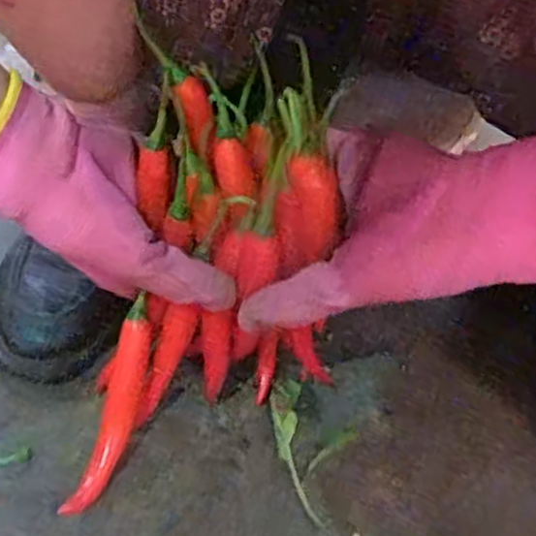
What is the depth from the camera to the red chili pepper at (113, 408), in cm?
39.0
